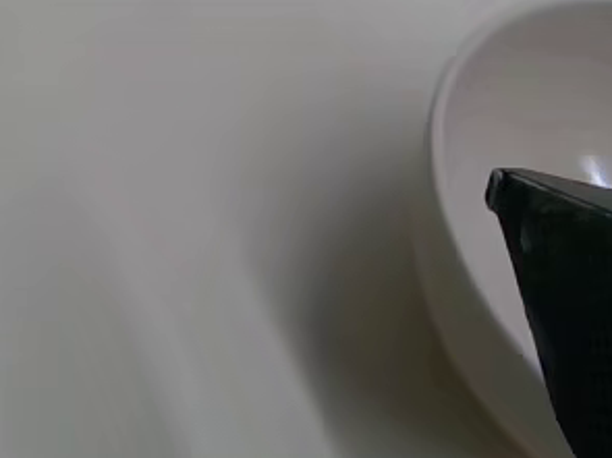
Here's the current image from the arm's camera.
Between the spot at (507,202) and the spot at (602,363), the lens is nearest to the spot at (602,363).
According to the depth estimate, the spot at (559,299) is 9.4 cm from the camera.
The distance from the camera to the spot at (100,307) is 19.3 cm.
